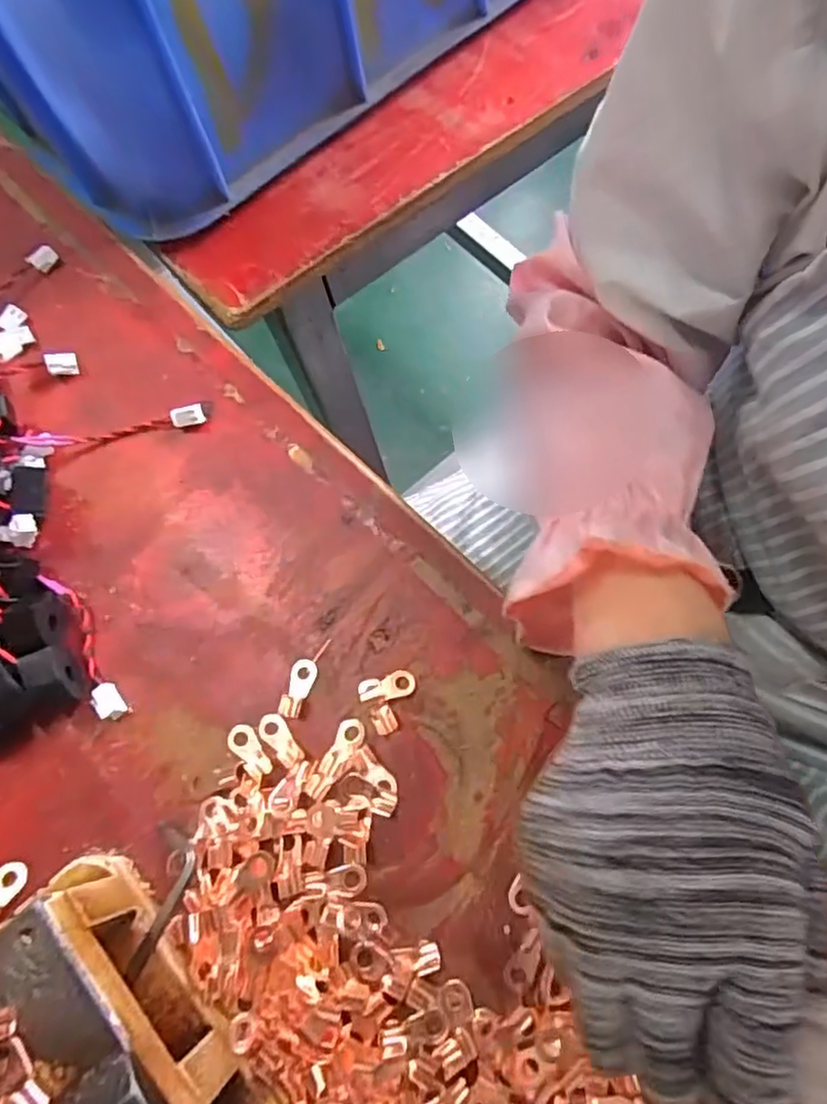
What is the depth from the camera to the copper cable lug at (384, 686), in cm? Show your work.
Opposite edges: (358, 694), (415, 680)
Real size across the line of sight: about 2.7 cm
Size in pixels = sqrt((415 - 358)^2 + (694 - 680)^2) = 59 px
Focal length: about 660 px
Distance from the camera = focal length * real size / size in pixels = 660 * 2.7 / 59 = 30.2 cm
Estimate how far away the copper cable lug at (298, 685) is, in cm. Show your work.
Opposite edges: (309, 658), (288, 719)
Real size across the line of sight: about 2.9 cm
Size in pixels = sqrt((309 - 288)^2 + (719 - 658)^2) = 65 px
Distance from the camera = focal length * real size / size in pixels = 660 * 2.9 / 65 = 29.4 cm
